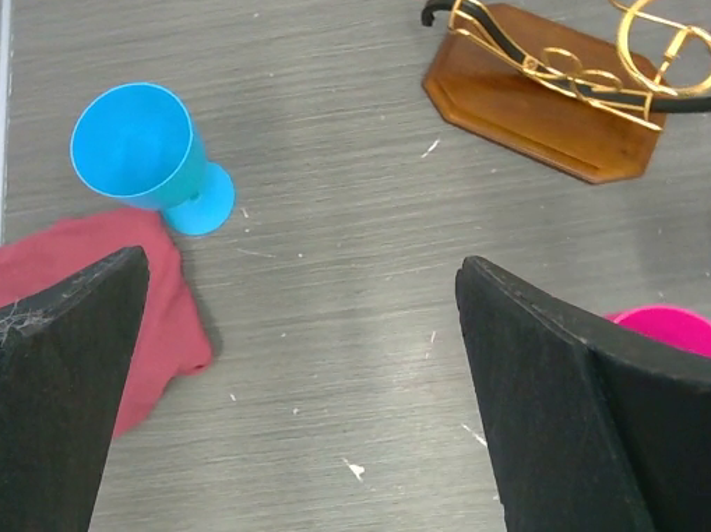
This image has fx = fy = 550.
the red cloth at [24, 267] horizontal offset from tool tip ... 26.2 centimeters to the left
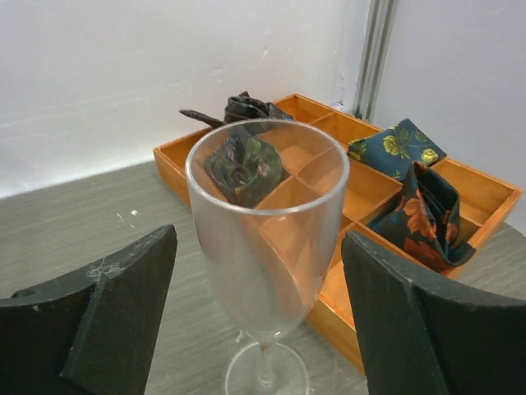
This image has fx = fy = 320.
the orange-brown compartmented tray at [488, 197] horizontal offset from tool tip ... 25.9 centimeters to the right
